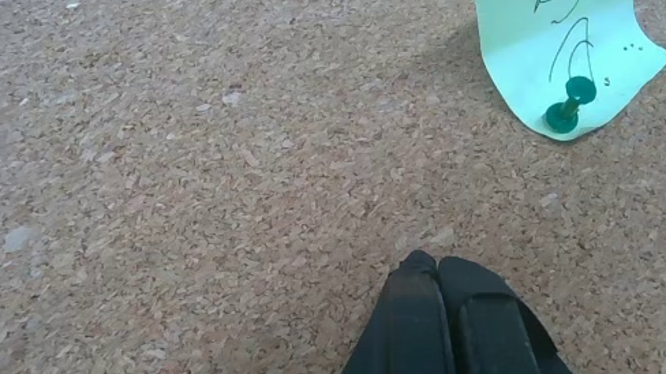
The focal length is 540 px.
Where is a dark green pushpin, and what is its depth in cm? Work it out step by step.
Position in the image: (561, 116)
Edges: (553, 130), (589, 79)
Span in pixels = √((589 - 553)² + (130 - 79)²) = 62 px
Actual span ≈ 1.4 cm
Distance from the camera = focal length · actual span / span in pixels = 540 · 1.4 / 62 = 12.2 cm
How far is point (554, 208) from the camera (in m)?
0.115
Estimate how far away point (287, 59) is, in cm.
13.5
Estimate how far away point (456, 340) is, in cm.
7.0
